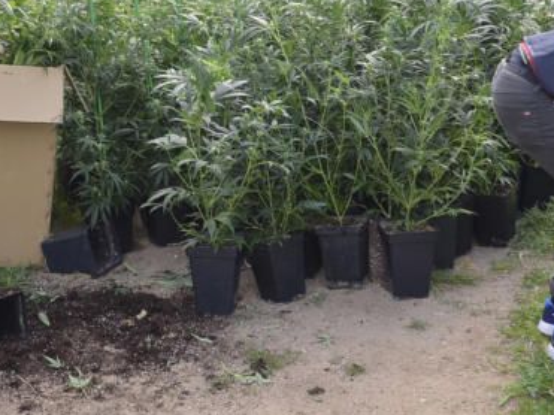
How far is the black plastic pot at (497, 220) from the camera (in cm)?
541.8
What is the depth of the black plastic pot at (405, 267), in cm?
477.7
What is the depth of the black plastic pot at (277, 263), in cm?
481.6
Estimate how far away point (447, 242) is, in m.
5.08
